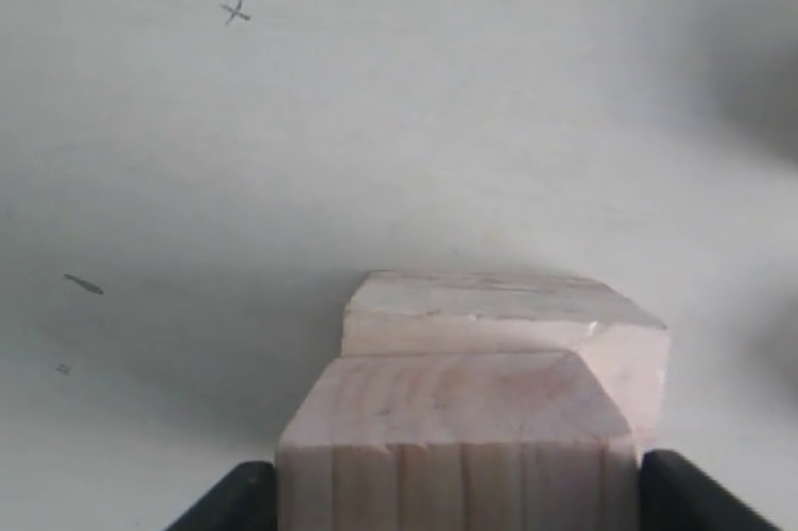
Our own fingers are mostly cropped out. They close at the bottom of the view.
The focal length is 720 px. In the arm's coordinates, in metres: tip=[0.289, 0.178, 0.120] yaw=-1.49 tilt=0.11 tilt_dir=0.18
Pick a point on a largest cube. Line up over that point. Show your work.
Largest cube: pixel (499, 315)
Going straight down, the gripper lands at: (454, 513)
Offset right in the image ~ 0.012 m
Offset up in the image ~ 0.018 m
Image right, in the arm's axes = (cos(yaw), sin(yaw)) = (cos(-1.49), sin(-1.49)) = (0.081, -0.997)
Image up, in the arm's axes = (-sin(yaw), cos(yaw)) = (0.997, 0.081)
Move = offset right * image right + offset up * image up = 0.012 * (0.081, -0.997) + 0.018 * (0.997, 0.081) = (0.019, -0.011) m
Target = tip + move = (0.289, 0.178) + (0.019, -0.011) = (0.308, 0.167) m
Length of the move = sqrt(0.019**2 + (-0.011)**2) = 0.022 m
Lined up before the move (within 0.02 m)? 0.022 >= 0.02, so no
